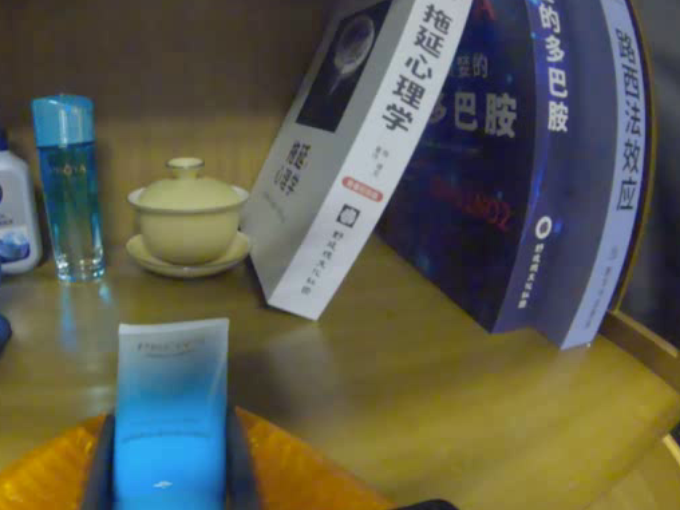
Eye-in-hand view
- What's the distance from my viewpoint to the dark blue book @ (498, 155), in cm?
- The camera is 23.8 cm from the dark blue book @ (498, 155).
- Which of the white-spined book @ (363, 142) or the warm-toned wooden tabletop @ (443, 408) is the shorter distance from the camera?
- The warm-toned wooden tabletop, I think.
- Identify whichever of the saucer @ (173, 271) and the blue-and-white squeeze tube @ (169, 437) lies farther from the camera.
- The saucer is farther.
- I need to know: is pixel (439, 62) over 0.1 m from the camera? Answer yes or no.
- Yes.
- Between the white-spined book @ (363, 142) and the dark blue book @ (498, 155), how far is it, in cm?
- Looks like 8.4 cm.
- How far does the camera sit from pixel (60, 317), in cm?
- It's about 21.0 cm away.
